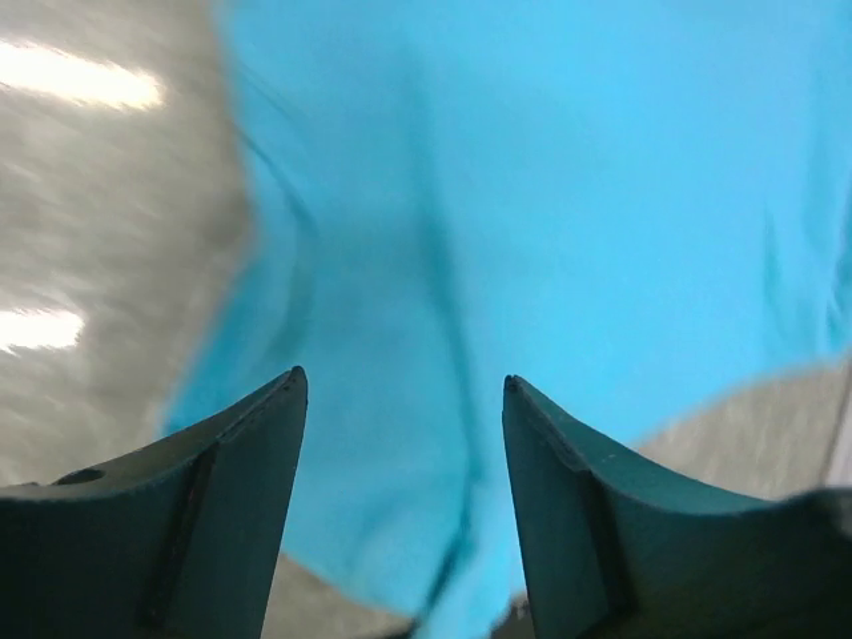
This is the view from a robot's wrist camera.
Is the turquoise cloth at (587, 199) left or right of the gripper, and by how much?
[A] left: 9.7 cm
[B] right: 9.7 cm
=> [B] right: 9.7 cm
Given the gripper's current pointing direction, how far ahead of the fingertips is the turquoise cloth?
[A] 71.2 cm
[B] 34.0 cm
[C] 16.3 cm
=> [C] 16.3 cm
